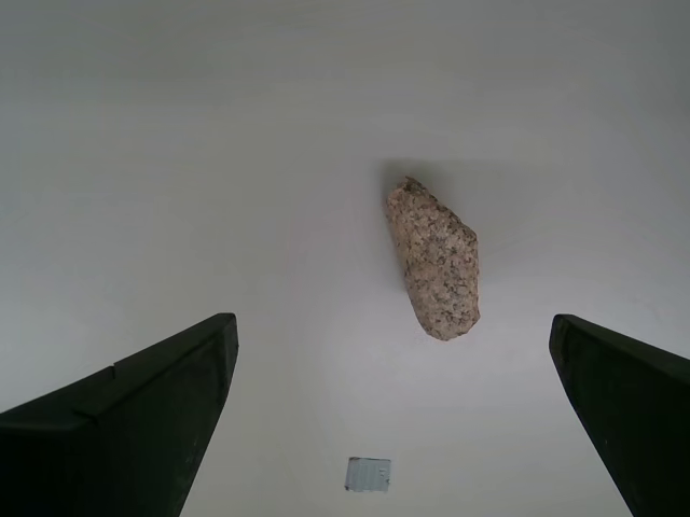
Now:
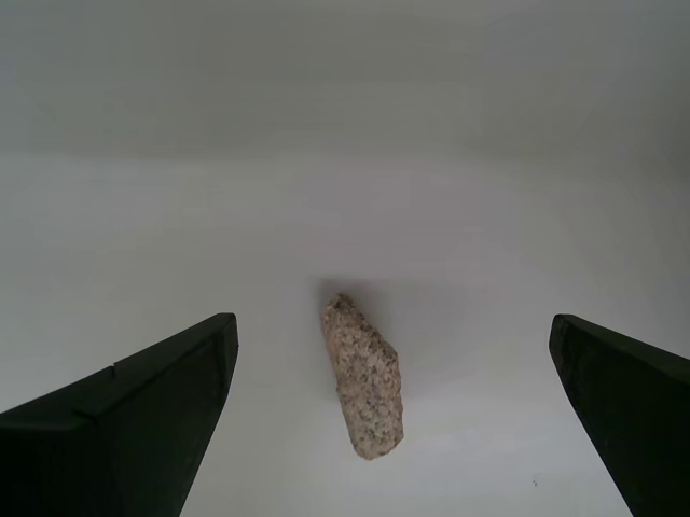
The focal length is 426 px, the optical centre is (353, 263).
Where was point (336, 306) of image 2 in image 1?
[407, 189]
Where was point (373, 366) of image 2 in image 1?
[452, 247]
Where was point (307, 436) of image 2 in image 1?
[371, 325]
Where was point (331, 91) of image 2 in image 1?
out of view
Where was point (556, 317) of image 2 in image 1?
on the gripper
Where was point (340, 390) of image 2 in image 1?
[410, 276]
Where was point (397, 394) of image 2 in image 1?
[477, 274]
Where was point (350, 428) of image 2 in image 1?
[423, 312]
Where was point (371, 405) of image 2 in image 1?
[449, 287]
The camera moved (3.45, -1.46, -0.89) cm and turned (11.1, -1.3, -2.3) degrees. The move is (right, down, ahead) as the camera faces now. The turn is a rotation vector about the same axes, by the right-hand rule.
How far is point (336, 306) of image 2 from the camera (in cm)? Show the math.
Same point in image 1: (407, 189)
Lens distortion: small
Without the rotation = (407, 189) rotated by (-11.1, 1.3, 2.3) degrees = (417, 275)
Shift in x = 417 − 336 = 81 px
Pixels from centre = 417 − 353 = 64 px
Depth = (focal length × move right − pixels from centre × move ahead) ÷ shift = (426 × 3.45 − 64 × (-0.89)) ÷ 81 = (1469.7 − (-56.96)) ÷ 81 = 1526.66 ÷ 81 = 18.8 cm
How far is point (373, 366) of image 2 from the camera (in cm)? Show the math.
Same point in image 1: (452, 247)
Lens distortion: small
Without the rotation = (452, 247) rotated by (-11.1, 1.3, 2.3) degrees = (462, 335)
Shift in x = 462 − 373 = 89 px
Pixels from centre = 462 − 353 = 109 px
Depth = (focal length × move right − pixels from centre × move ahead) ÷ shift = (426 × 3.45 − 109 × (-0.89)) ÷ 89 = (1469.7 − (-97.01)) ÷ 89 = 1566.71 ÷ 89 = 17.6 cm
